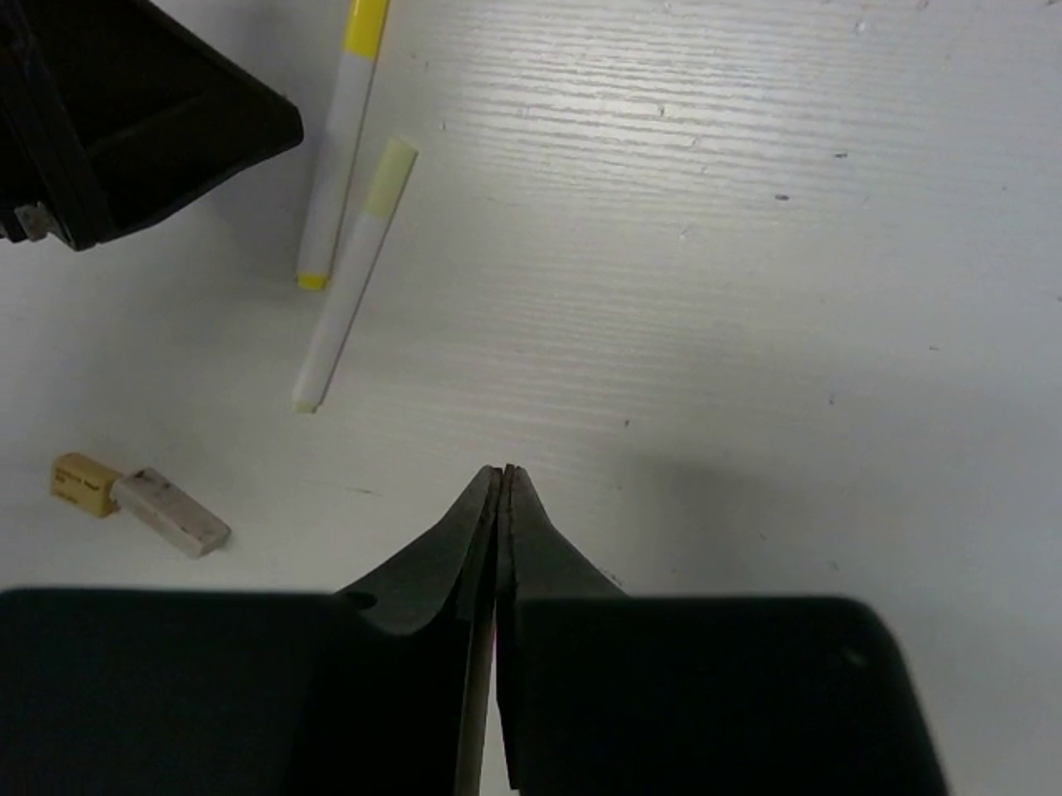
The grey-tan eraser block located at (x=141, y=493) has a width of 2.2cm.
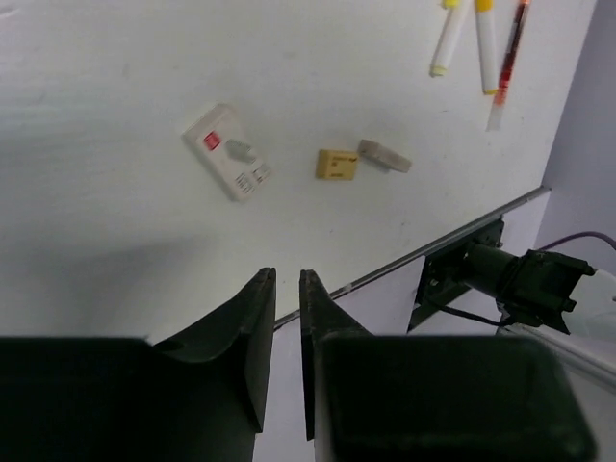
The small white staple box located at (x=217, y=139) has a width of 2.8cm.
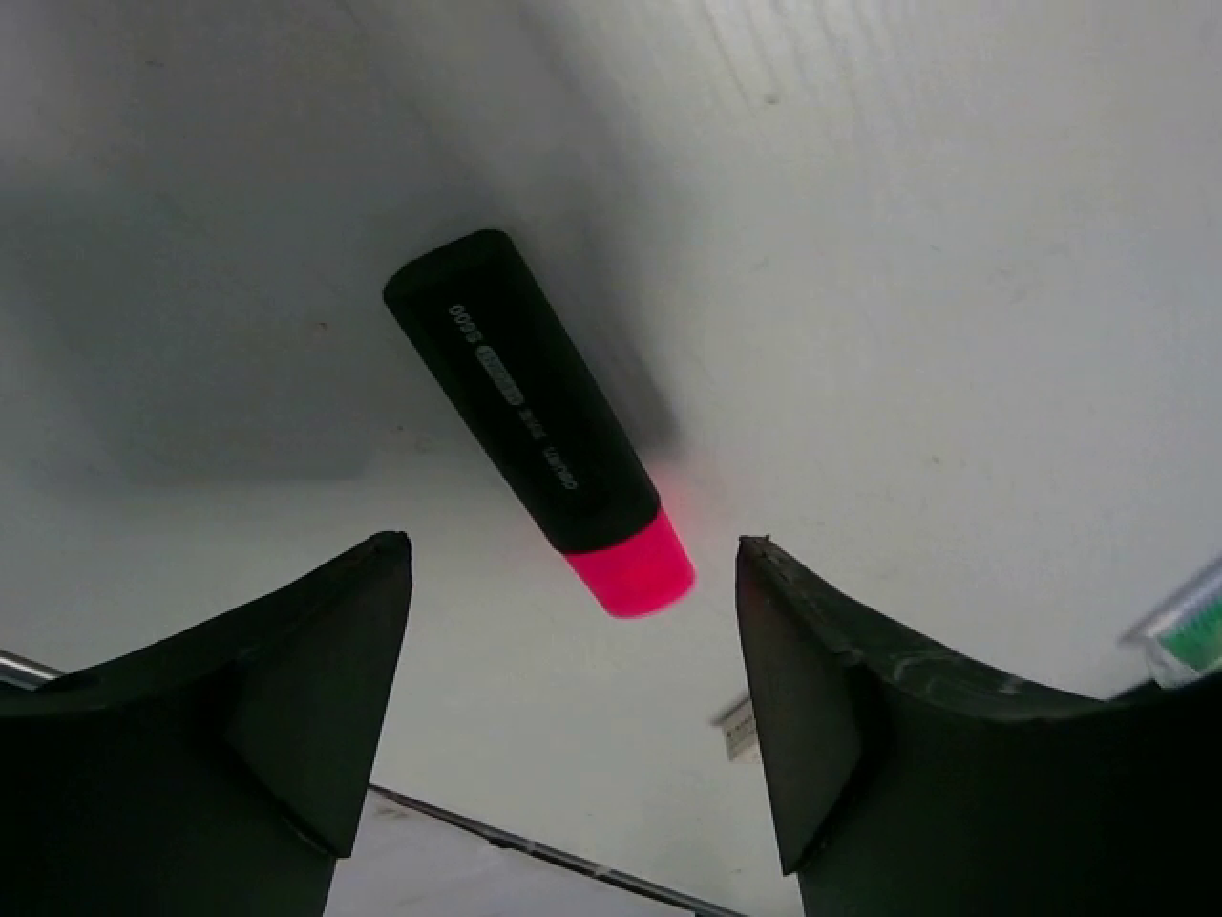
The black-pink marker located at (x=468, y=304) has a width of 2.5cm.
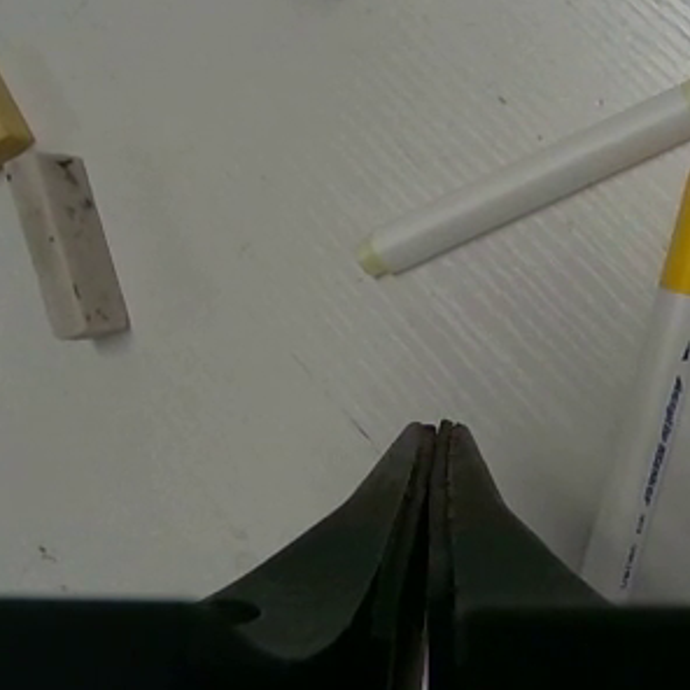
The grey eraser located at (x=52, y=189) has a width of 2.1cm.
